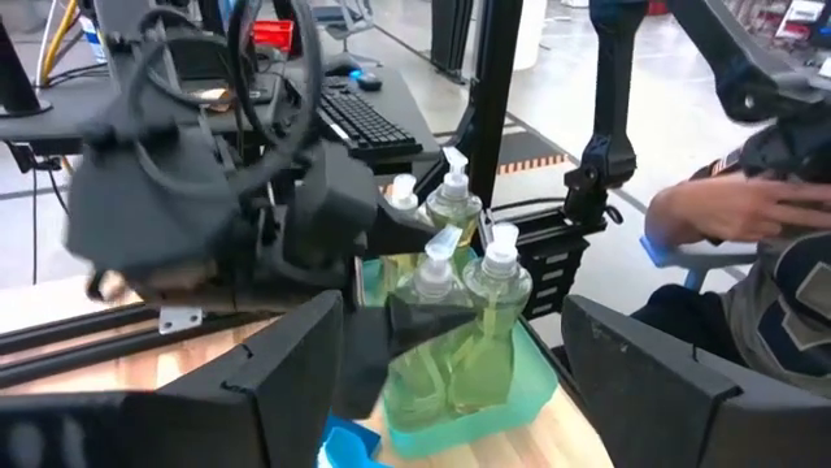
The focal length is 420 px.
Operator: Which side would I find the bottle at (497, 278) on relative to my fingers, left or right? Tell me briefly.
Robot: For alignment with the bottle at (497, 278), the direction of travel is right.
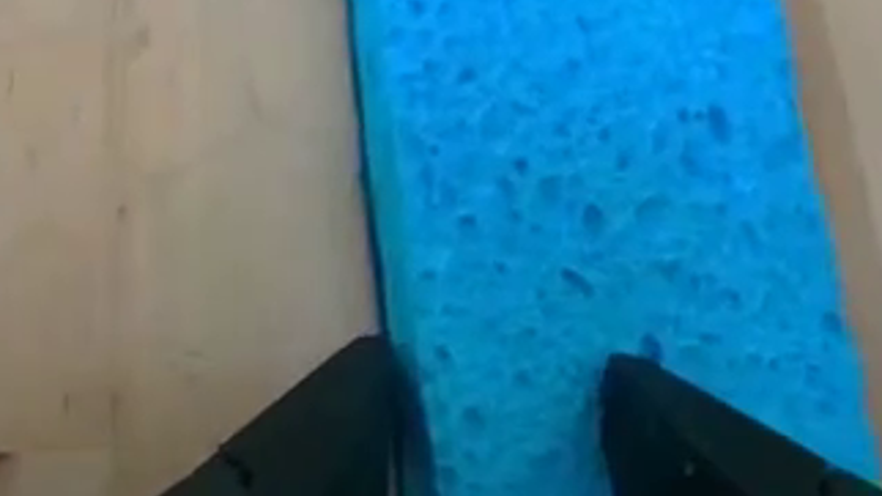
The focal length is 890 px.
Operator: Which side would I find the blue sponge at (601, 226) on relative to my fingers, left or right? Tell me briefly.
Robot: For alignment with the blue sponge at (601, 226), the direction of travel is right.
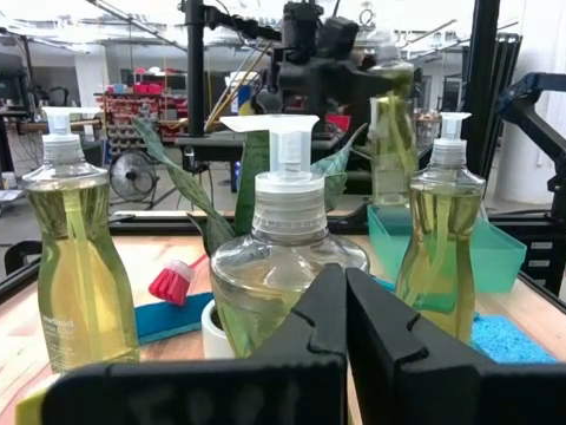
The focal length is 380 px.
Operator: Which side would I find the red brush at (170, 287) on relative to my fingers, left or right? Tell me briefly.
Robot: For alignment with the red brush at (170, 287), the direction of travel is left.
